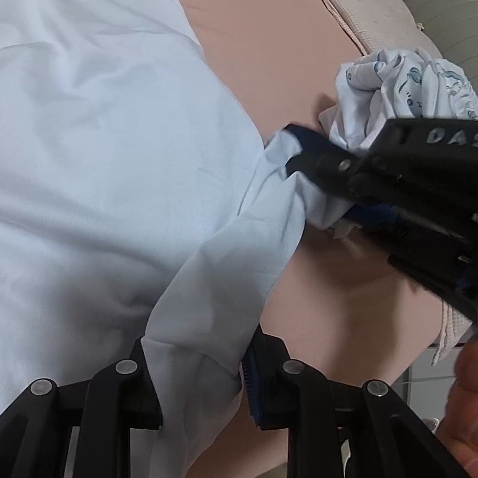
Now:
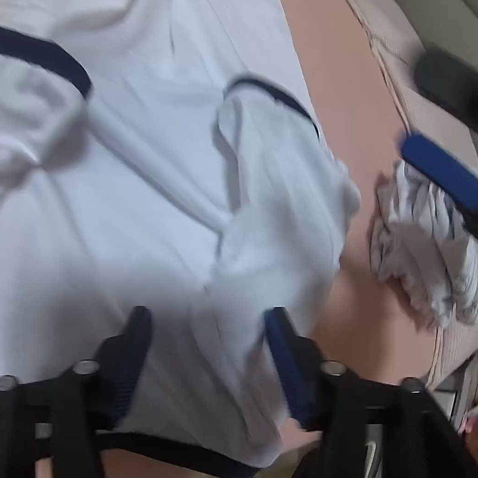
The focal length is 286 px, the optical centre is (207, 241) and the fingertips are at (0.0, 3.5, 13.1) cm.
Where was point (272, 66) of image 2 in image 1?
[137, 1]
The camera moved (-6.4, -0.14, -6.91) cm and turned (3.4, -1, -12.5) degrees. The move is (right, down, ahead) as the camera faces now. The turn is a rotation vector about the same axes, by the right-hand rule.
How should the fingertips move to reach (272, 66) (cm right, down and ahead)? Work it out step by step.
In image 1: (137, 1)
Lens distortion: too large to triangulate
Depth ≈ 20.4 cm
Right of the camera ≈ 5.5 cm
Down from the camera ≈ -14.8 cm
Offset = (right, down, depth) − fingertips = (5.5, -14.8, 20.4) − (0.0, 3.5, 13.1) = (5.5, -18.3, 7.3) cm
Between the fingers? no
